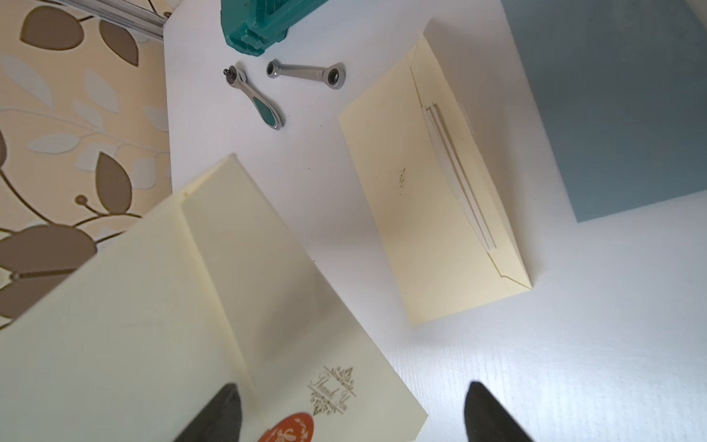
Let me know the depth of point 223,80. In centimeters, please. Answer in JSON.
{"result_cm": 51.4}
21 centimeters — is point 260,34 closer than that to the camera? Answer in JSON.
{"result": false}
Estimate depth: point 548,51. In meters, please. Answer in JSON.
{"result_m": 0.232}
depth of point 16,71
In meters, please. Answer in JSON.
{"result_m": 0.529}
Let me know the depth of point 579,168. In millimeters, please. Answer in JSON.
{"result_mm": 220}
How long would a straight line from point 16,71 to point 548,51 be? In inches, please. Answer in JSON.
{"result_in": 30.5}
